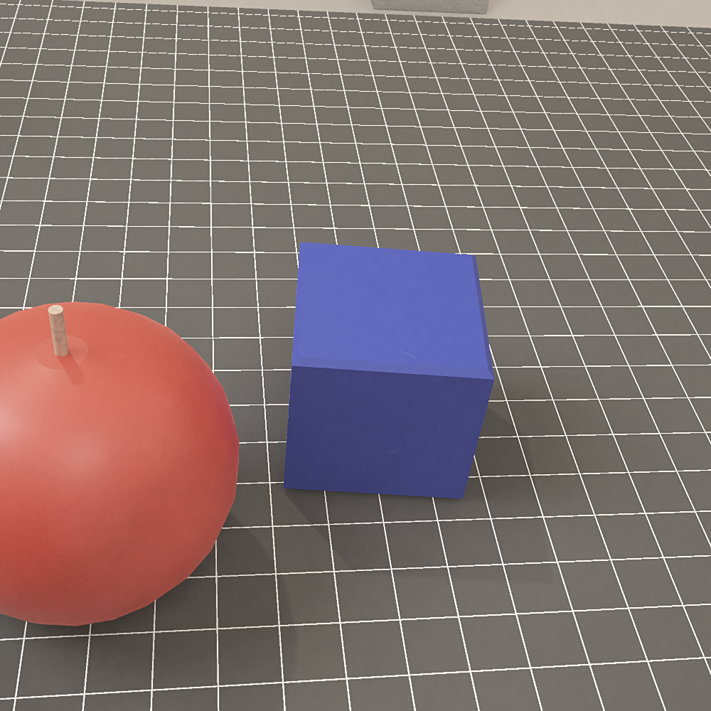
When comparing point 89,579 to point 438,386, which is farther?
point 438,386

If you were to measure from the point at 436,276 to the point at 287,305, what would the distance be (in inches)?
2.65

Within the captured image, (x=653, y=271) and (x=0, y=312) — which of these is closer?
(x=0, y=312)

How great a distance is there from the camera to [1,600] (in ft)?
0.586

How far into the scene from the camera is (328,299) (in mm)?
224

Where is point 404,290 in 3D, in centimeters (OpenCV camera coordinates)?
(1.1, -1.5, 22.9)

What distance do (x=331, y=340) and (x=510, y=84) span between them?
229 mm

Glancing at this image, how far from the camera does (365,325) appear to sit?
21.8 cm

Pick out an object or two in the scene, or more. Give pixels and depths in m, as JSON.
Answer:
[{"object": "cube", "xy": [386, 371], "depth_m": 0.210}]

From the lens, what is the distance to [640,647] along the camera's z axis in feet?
0.706

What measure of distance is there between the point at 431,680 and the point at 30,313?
11.0 centimetres

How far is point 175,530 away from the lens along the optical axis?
180mm

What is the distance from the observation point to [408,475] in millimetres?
233

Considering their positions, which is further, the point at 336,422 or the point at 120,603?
the point at 336,422

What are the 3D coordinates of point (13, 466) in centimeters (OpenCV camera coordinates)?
(-5.8, 1.9, 16.8)

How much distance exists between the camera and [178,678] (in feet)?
0.654

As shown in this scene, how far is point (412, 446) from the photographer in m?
0.226
